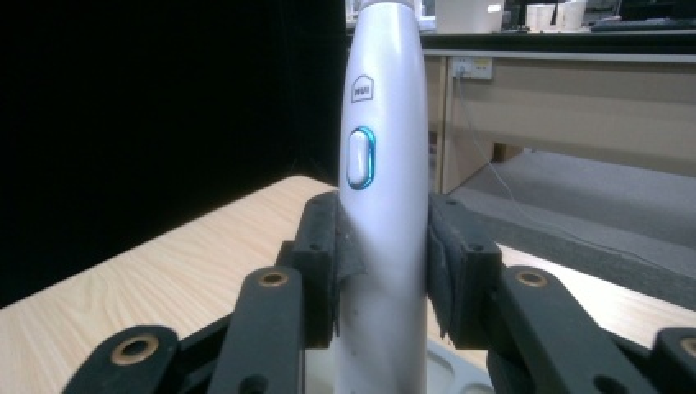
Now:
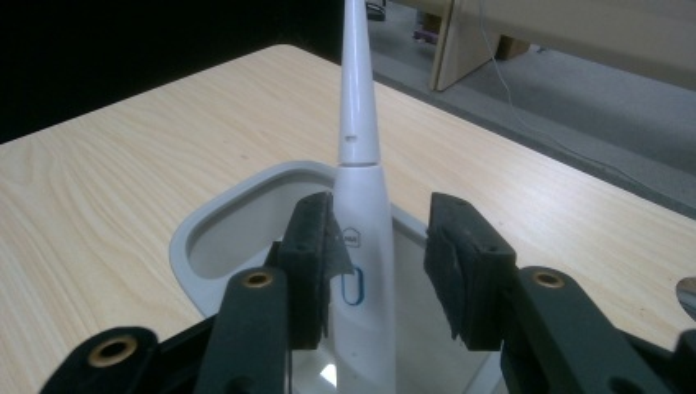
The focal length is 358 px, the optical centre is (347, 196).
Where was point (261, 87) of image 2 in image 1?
[279, 214]
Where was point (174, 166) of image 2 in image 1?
[207, 287]
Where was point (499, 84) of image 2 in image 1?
[500, 183]
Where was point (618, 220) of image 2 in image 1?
[595, 306]
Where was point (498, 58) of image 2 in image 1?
[494, 161]
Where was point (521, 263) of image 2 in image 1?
hidden
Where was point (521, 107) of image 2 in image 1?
[525, 203]
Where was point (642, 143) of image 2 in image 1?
[653, 227]
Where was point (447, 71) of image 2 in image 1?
[449, 176]
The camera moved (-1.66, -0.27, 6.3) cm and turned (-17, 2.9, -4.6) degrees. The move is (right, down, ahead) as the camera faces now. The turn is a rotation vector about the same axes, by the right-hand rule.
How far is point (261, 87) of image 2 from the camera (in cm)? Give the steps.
Same point in image 1: (279, 214)
Lens distortion: small
Corrected for the turn = (279, 214) rotated by (17, -2.9, 4.6) degrees = (261, 99)
Shift in y = 99 - 87 = 12 px
Pixels from centre = 99 - 196 = -97 px
Depth = (focal length * move down - pixels from centre * move ahead) / shift = (358 * (-0.27) - (-97) * 6.3) / 12 = (-96.66 - (-611.1)) / 12 = 514.44 / 12 = 42.9 cm
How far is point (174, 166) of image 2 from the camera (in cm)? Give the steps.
Same point in image 1: (207, 287)
Lens distortion: small
Corrected for the turn = (207, 287) rotated by (17, -2.9, 4.6) degrees = (187, 168)
Shift in x = 187 - 174 = 13 px
Pixels from centre = 187 - 347 = -160 px
Depth = (focal length * move right - pixels from centre * move ahead) / shift = (358 * (-1.66) - (-160) * 6.3) / 13 = (-594.28 - (-1008)) / 13 = 413.72 / 13 = 31.8 cm
